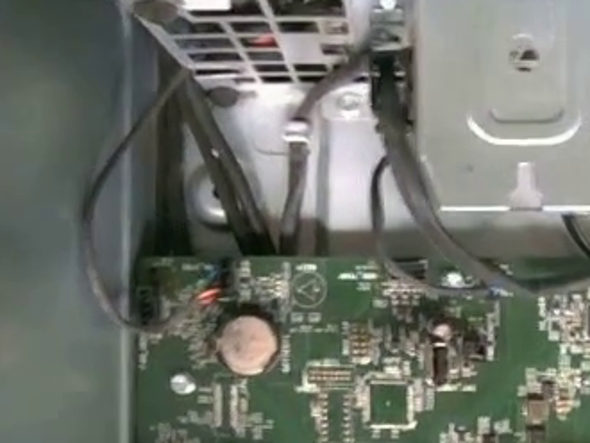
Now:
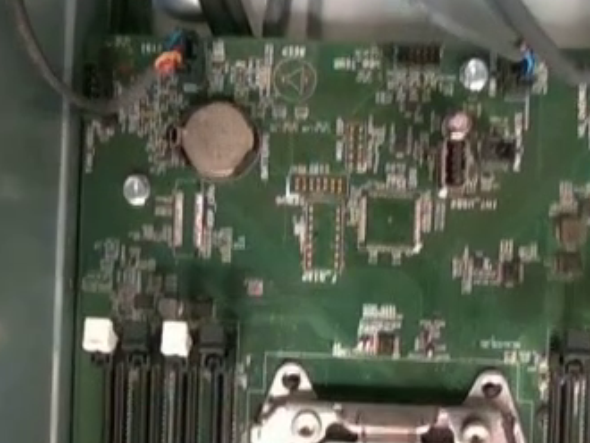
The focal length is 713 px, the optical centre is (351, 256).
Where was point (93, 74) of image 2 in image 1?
[146, 296]
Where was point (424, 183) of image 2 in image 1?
[416, 372]
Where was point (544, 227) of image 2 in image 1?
[514, 405]
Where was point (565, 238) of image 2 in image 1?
[532, 414]
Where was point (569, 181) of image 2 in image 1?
[533, 367]
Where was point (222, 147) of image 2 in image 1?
[253, 351]
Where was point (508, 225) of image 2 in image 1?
[485, 404]
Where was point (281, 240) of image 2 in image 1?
[301, 421]
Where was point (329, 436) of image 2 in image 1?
out of view
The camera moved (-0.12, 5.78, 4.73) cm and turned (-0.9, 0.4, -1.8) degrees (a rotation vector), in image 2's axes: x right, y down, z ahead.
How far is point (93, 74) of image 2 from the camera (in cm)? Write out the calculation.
Same point in image 1: (146, 296)
Lens distortion: small
Without the rotation = (146, 296) rotated by (0.9, -0.4, 1.8) degrees = (140, 278)
Parallax in y = 278 - 74 = 204 px
Pixels from centre = 278 - 256 = 22 px
Depth = (focal length · move down - pixels from centre · move ahead) / parallax = (713 · 5.78 - 22 · 4.73) / 204 = (4121.14 - 104.06) / 204 = 4017.08 / 204 = 19.7 cm
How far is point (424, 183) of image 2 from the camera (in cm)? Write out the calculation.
Same point in image 1: (416, 372)
Lens distortion: small
Without the rotation = (416, 372) rotated by (0.9, -0.4, 1.8) degrees = (407, 362)
Parallax in y = 362 - 183 = 179 px
Pixels from centre = 362 - 256 = 106 px
Depth = (focal length · move down - pixels from centre · move ahead) / parallax = (713 · 5.78 - 106 · 4.73) / 179 = (4121.14 - 501.38) / 179 = 3619.76 / 179 = 20.2 cm
